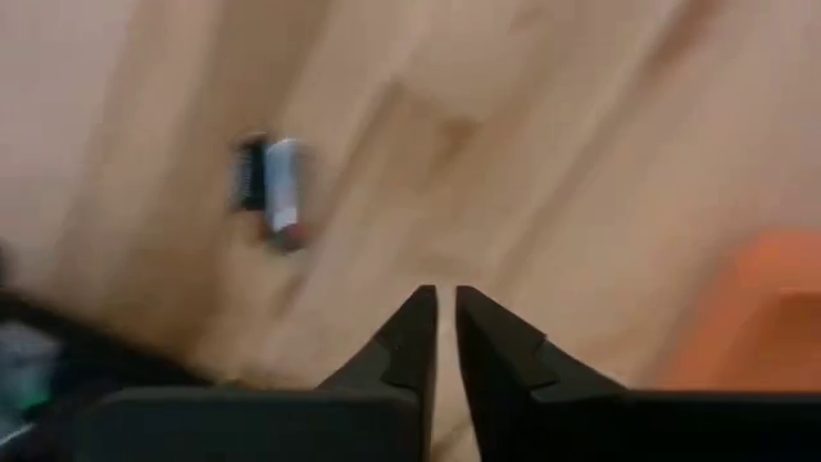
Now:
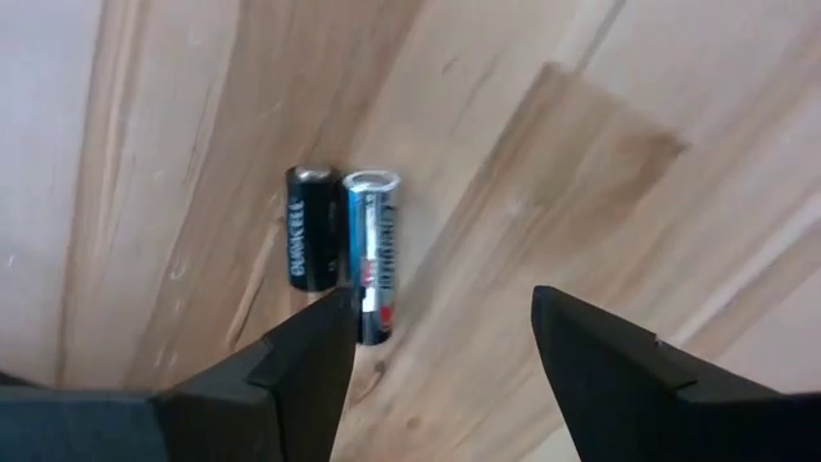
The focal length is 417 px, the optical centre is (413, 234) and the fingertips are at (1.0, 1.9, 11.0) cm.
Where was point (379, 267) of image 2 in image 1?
[292, 197]
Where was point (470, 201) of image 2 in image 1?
[351, 161]
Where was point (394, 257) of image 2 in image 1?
[304, 188]
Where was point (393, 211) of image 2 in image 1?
[303, 161]
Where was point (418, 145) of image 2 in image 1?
[321, 124]
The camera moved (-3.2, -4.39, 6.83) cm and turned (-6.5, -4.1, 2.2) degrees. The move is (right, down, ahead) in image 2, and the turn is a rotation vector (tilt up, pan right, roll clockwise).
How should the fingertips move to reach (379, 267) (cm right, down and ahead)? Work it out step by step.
Match in image 1: (292, 197)
Lens distortion: small
Without the rotation = (292, 197) rotated by (6.5, 4.1, -2.2) degrees = (320, 154)
Parallax in y = 154 − 267 = -113 px
Pixels from centre = 154 − 234 = -80 px
Depth = (focal length × move down − pixels from centre × move ahead) ÷ parallax = (417 × (-4.39) − (-80) × 6.83) ÷ (-113) = (-1830.63 − (-546.4)) ÷ (-113) = -1284.23 ÷ (-113) = 11.4 cm
Right of the camera = (x − centre x) × depth ÷ focal length = (379 − 413) × 11.4 ÷ 417 = -0.9 cm
Down from the camera = (y − centre y) × depth ÷ focal length = (267 − 234) × 11.4 ÷ 417 = 0.9 cm
Offset = (right, down, depth) − fingertips = (-0.9, 0.9, 11.4) − (1.0, 1.9, 11.0) = (-1.9, -1.0, 0.4) cm
Between the fingers? maybe
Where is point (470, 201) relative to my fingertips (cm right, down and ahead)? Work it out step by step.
Match in image 1: (351, 161)
Lens distortion: small
Without the rotation = (351, 161) rotated by (6.5, 4.1, -2.2) degrees = (376, 114)
Parallax in x = 376 − 470 = -94 px
Pixels from centre = 376 − 413 = -37 px
Depth = (focal length × move right − pixels from centre × move ahead) ÷ parallax = (417 × (-3.2) − (-37) × 6.83) ÷ (-94) = (-1334.4 − (-252.71)) ÷ (-94) = -1081.69 ÷ (-94) = 11.5 cm
Right of the camera = (x − centre x) × depth ÷ focal length = (470 − 413) × 11.5 ÷ 417 = 1.6 cm
Down from the camera = (y − centre y) × depth ÷ focal length = (201 − 234) × 11.5 ÷ 417 = -0.9 cm
Offset = (right, down, depth) − fingertips = (1.6, -0.9, 11.5) − (1.0, 1.9, 11.0) = (0.6, -2.8, 0.5) cm
Between the fingers? no
